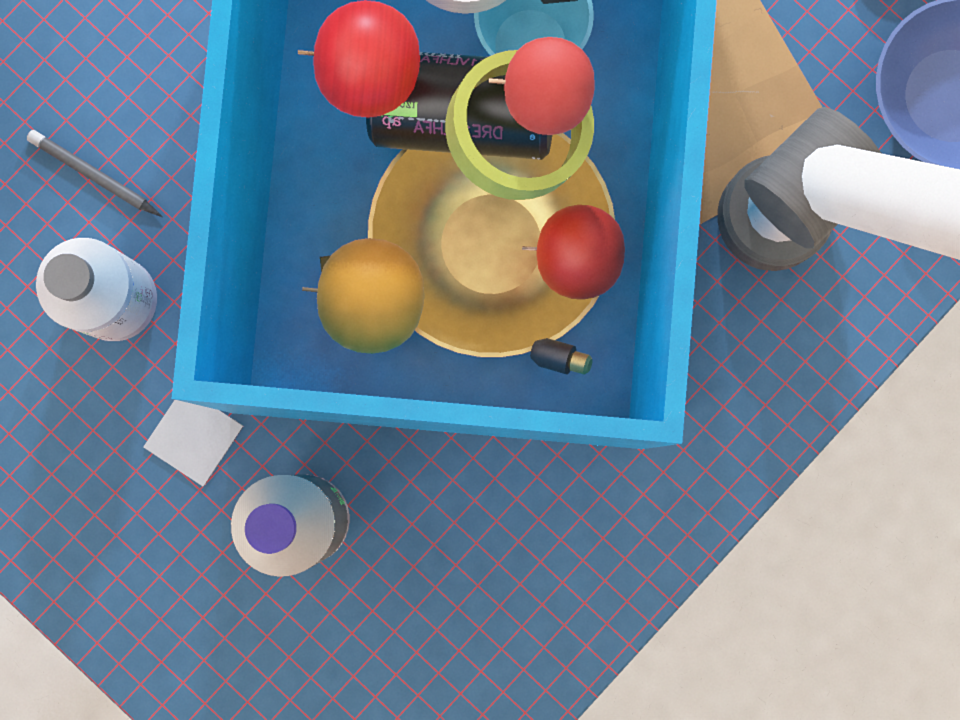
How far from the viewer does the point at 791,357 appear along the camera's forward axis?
1120 millimetres

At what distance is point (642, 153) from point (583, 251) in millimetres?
150

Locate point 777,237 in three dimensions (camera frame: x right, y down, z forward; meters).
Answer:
(0.209, -0.086, 1.076)

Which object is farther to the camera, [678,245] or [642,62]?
[642,62]

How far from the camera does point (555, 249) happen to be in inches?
40.06

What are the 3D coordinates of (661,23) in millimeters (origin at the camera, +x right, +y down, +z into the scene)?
(134, -248, 1129)

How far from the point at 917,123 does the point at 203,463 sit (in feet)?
1.902

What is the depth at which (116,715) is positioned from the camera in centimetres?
175.5

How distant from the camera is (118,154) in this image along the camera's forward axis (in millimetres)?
1131

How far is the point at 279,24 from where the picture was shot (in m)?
1.103

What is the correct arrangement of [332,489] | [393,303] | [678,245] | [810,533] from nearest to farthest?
[678,245], [393,303], [332,489], [810,533]

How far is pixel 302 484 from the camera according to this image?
978mm

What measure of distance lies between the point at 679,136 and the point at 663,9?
0.707ft

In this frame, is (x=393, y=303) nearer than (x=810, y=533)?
Yes

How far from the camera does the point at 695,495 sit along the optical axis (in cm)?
111.3

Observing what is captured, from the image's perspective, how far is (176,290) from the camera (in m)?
1.124

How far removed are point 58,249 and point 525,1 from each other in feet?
1.241
